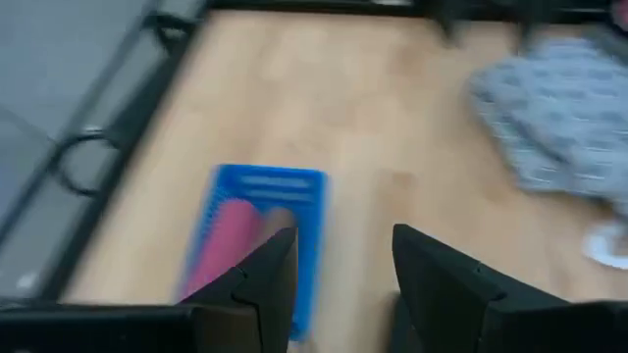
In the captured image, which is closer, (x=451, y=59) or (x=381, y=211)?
(x=381, y=211)

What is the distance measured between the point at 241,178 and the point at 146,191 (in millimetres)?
131

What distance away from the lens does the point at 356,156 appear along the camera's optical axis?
37.5 cm

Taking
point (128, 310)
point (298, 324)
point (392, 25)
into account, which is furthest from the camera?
point (392, 25)

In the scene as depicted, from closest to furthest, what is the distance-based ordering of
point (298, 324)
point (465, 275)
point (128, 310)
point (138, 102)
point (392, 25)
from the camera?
point (128, 310) < point (465, 275) < point (298, 324) < point (138, 102) < point (392, 25)

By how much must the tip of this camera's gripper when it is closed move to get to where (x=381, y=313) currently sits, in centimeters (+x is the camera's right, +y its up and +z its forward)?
(5.0, -10.5, 18.4)

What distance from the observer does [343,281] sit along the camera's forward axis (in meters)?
0.310

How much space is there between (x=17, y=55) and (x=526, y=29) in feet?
8.202

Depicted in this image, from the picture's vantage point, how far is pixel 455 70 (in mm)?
427

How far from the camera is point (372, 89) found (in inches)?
16.57

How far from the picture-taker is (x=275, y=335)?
2.83 inches

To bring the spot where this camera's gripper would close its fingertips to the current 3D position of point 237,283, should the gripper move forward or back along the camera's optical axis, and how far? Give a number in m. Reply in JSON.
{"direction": "back", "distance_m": 0.044}

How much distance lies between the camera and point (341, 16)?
0.494 metres

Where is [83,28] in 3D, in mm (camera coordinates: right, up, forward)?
(-1403, 912, 1894)

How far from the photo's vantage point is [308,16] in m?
0.500

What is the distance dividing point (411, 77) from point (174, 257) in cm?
36.5

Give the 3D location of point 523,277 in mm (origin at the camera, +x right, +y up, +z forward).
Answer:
(196, -92, 299)

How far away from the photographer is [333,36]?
474 mm

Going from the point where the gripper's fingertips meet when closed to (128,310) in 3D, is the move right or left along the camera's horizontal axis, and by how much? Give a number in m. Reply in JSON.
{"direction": "left", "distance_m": 0.031}

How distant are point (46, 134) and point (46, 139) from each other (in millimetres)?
32

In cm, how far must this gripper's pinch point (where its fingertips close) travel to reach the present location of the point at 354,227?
22.9

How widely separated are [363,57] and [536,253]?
32.0cm

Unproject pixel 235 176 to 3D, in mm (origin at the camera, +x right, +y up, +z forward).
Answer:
(-83, 4, 326)

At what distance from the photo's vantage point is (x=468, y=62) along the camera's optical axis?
1.414ft

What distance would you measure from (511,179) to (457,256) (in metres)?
0.323

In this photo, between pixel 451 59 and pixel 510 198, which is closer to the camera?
pixel 510 198

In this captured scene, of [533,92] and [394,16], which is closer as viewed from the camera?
[533,92]
